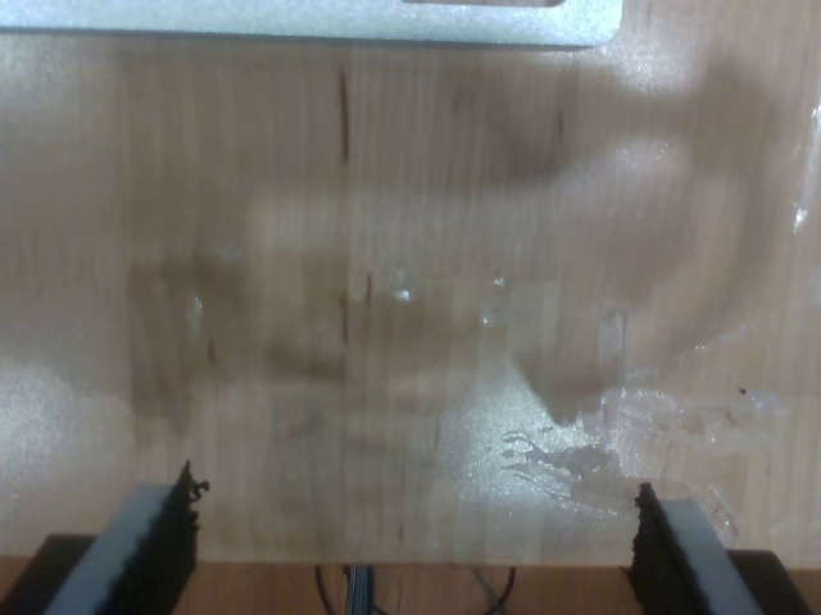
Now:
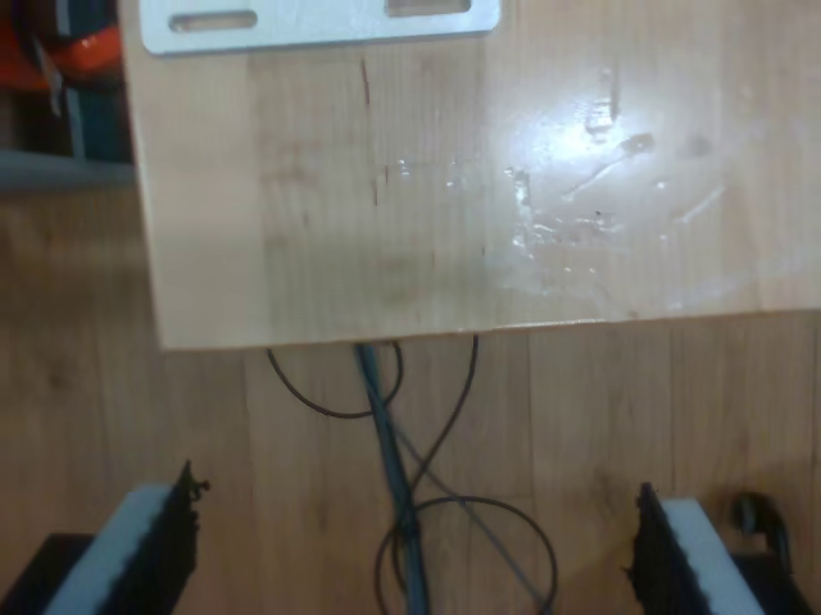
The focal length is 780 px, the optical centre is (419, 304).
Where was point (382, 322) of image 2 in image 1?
[337, 537]
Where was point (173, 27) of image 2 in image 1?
out of view
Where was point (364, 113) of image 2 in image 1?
[337, 174]
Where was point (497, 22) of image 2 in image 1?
[613, 32]
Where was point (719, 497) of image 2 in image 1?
hidden
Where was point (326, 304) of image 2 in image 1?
[238, 501]
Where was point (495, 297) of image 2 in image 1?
[540, 513]
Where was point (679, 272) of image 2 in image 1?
out of view
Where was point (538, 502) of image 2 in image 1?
hidden
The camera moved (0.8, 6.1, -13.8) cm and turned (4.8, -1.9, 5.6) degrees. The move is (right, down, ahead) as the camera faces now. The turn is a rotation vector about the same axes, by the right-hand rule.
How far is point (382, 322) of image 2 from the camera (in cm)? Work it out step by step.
In image 1: (337, 537)
Lens distortion: small
Corrected for the turn = (337, 537) rotated by (-4.8, 1.9, -5.6) degrees = (388, 615)
Parallax in y = 615 - 322 = 293 px
Pixels from centre = 615 - 304 = 311 px
Depth = (focal length * move down - pixels from centre * move ahead) / parallax = (780 * 6.1 - 311 * (-13.8)) / 293 = (4758 - (-4291.8)) / 293 = 9049.8 / 293 = 30.9 cm
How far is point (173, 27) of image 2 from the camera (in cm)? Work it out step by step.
In image 1: out of view, so can't triangulate
Depth ~ 26.9 cm
